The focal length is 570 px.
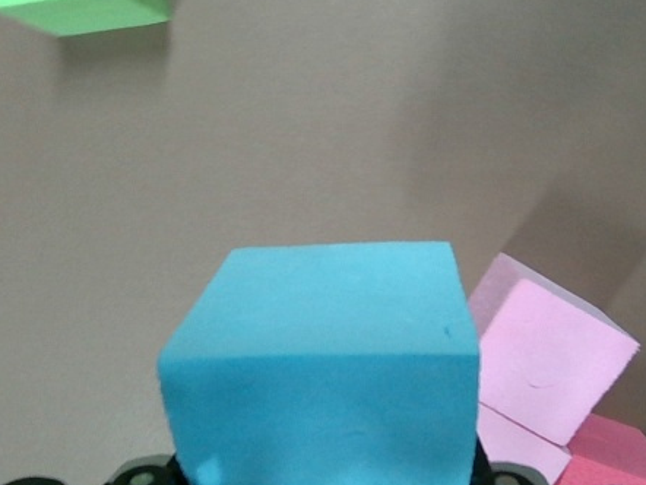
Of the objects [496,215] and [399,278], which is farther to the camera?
[496,215]

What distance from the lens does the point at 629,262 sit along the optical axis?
11.38 inches

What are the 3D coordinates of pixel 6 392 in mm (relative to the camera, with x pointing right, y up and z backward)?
(-185, -88, -350)

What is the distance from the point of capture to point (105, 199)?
1.054 ft

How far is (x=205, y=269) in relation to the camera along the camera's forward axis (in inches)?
12.63

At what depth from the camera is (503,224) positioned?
29.4 cm

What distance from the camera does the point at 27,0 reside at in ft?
0.820

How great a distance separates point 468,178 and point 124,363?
0.220 meters

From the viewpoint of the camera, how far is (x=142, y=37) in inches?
11.94

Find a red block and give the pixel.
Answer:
(620, 462)

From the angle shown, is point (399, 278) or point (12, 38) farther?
point (12, 38)

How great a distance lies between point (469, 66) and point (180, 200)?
6.67 inches

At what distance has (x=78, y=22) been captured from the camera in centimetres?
28.8

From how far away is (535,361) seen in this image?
24.8 centimetres

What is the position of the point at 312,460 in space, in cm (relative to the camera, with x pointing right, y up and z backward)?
(-0.2, -4.3, -11.4)

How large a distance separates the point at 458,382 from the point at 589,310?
0.627 ft

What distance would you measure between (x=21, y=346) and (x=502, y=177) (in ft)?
0.947

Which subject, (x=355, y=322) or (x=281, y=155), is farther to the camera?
(x=281, y=155)

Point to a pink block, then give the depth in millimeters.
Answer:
(545, 351), 246 millimeters
